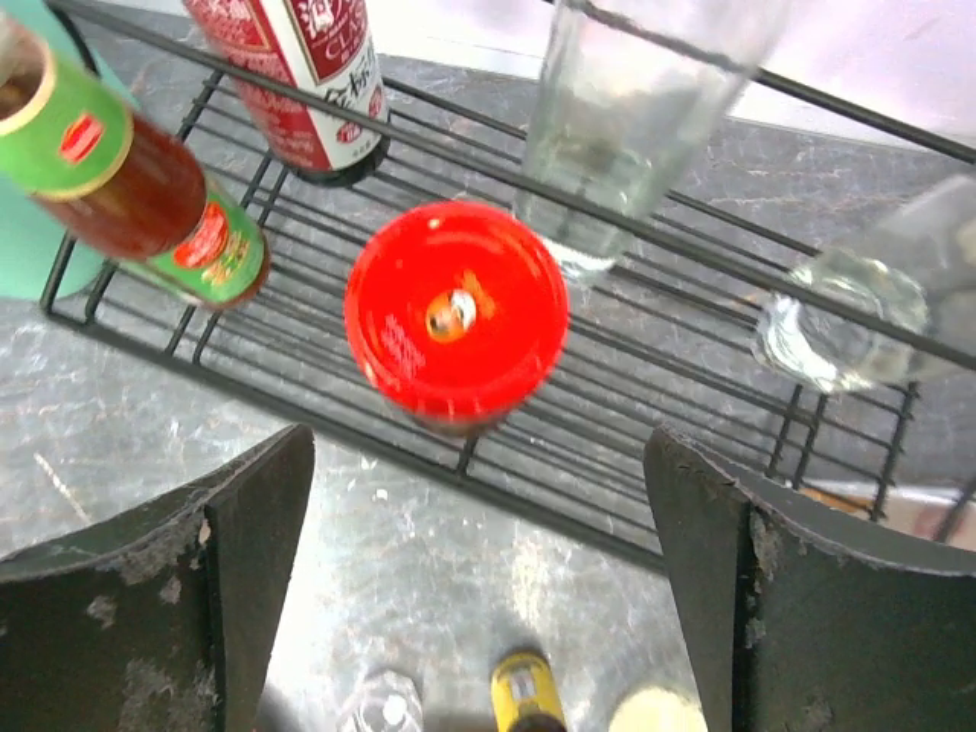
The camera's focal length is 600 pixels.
**Tell me how far into the scene the red-lidded jar @ (455,293) sits, measured from the camera.**
About 17.5 cm

**Align with the small yellow bottle: left or right?**
Right

**Compute the lateral displacement of the red-lidded jar @ (455,293) from the center of the fingertips.**
0.6 cm to the left

